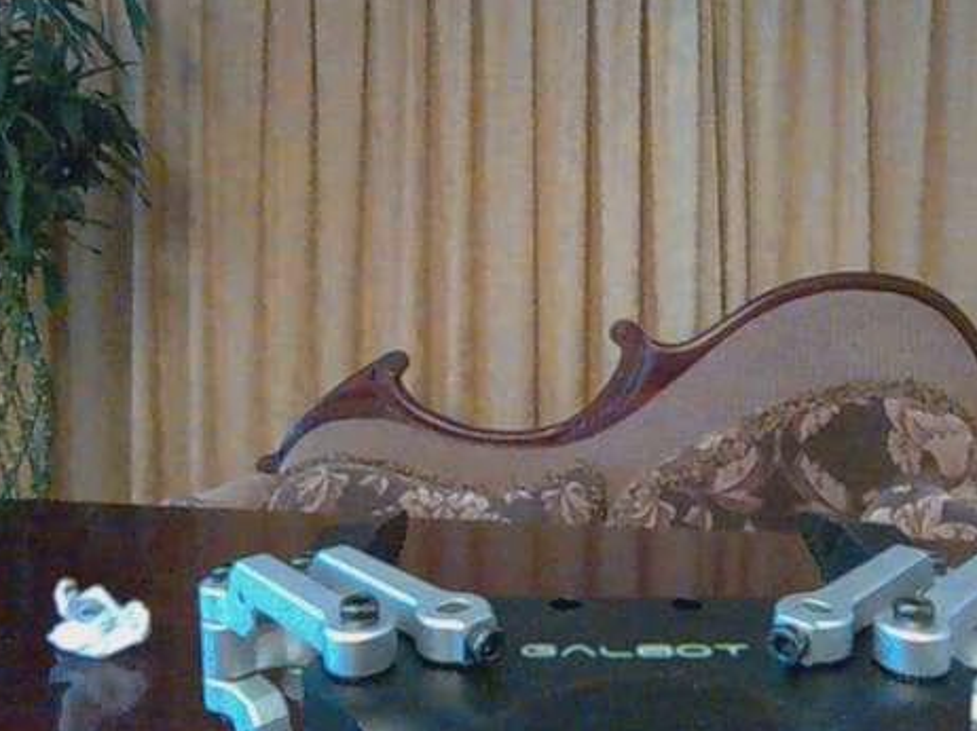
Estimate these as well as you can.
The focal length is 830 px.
Question: Let's figure out how wide the scrap near 100,617 is.
Answer: 4.9 centimeters wide.

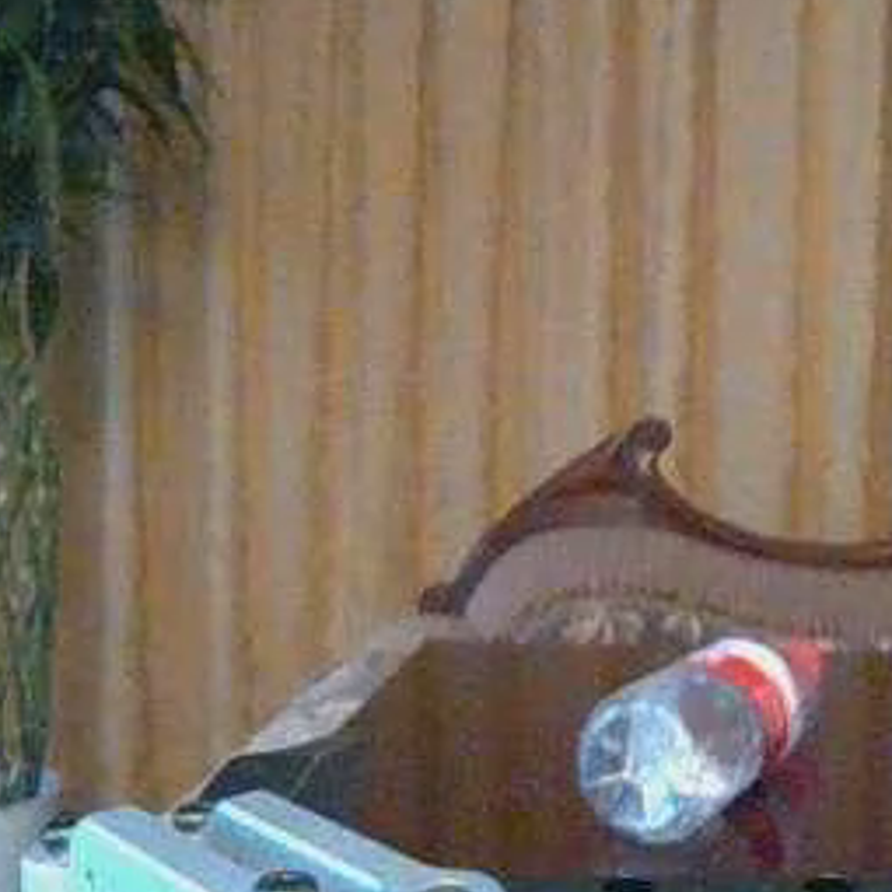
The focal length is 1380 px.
Question: Let's figure out how wide the bottle near 690,732 is.
Answer: 6.7 centimeters wide.

